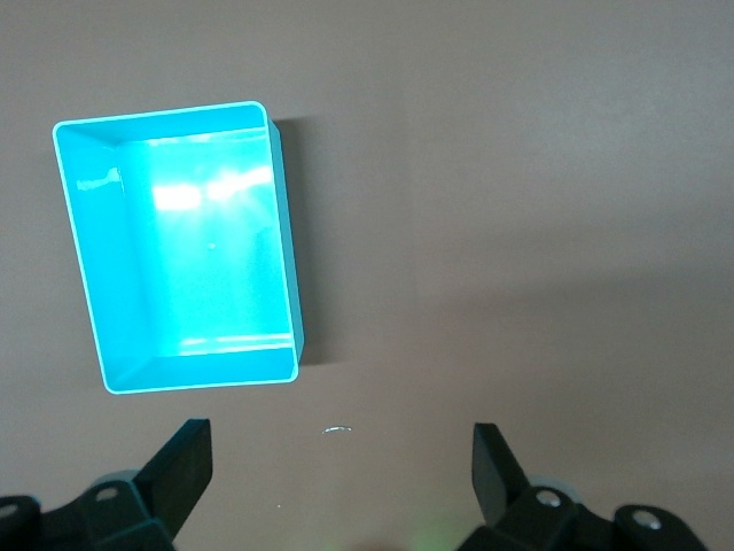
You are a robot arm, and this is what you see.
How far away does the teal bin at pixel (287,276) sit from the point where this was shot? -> 0.526 metres
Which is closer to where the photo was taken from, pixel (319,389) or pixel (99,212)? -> Pixel (99,212)
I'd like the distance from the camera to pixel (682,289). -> 0.596 metres
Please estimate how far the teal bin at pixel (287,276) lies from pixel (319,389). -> 0.198 metres
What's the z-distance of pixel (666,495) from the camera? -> 0.654 metres
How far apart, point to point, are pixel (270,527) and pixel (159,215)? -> 0.495 metres
